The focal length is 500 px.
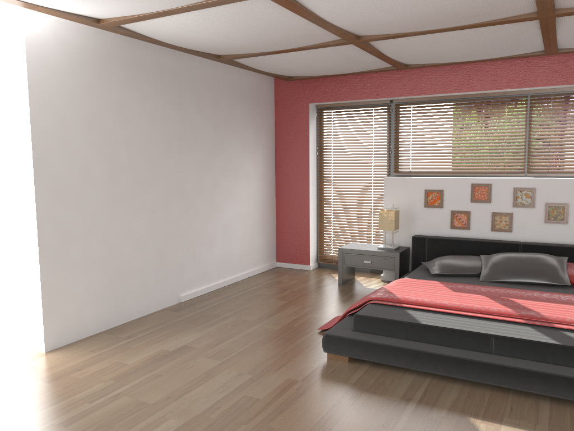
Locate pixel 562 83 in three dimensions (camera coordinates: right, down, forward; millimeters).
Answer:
(2678, -1283, 4832)

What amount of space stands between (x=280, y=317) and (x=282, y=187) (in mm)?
2379

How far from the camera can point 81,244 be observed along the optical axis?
3922mm

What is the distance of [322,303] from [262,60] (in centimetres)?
243

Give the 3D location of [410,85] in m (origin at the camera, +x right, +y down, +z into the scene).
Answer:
(1.38, -1.45, 5.54)

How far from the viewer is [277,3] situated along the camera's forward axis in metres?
3.07

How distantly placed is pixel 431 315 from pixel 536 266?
144 cm

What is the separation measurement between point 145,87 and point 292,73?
1.73 m

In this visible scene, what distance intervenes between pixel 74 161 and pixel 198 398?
206cm

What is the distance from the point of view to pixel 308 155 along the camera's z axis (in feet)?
20.5

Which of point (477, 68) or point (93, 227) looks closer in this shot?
point (93, 227)

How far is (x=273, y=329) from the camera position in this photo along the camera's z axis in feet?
13.6

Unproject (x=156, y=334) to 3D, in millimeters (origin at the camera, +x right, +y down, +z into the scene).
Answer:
(-1065, 969, 4061)

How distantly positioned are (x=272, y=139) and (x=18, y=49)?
11.1 ft

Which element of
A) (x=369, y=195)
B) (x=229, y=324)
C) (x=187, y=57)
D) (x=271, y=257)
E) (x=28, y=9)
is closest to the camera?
(x=28, y=9)

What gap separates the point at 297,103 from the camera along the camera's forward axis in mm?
6241

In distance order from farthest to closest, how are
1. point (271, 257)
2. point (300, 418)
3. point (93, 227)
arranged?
1. point (271, 257)
2. point (93, 227)
3. point (300, 418)

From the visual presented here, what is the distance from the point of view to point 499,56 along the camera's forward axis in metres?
4.77

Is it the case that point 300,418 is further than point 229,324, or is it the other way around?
point 229,324

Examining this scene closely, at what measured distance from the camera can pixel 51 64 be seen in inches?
143

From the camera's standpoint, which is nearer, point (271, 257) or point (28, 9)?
point (28, 9)

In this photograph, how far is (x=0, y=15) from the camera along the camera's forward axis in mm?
3542

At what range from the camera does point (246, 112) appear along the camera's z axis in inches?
230
